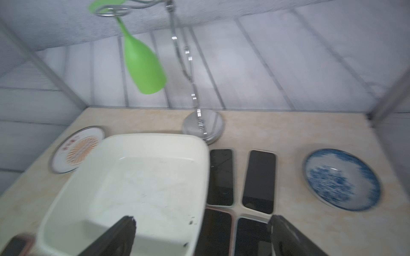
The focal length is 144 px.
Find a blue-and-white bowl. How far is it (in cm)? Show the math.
Pixel: (342, 180)
Opposite edges: (331, 204), (352, 155)
Size in pixels = sqrt((352 - 331)**2 + (204 - 155)**2) = 53 px
Real size ~ 10.1 cm
Distance = focal length * real size / size in pixels = 144 * 10.1 / 53 = 27.4 cm
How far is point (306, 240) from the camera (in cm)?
6.6
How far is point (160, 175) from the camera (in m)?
0.399
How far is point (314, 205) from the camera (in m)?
0.292
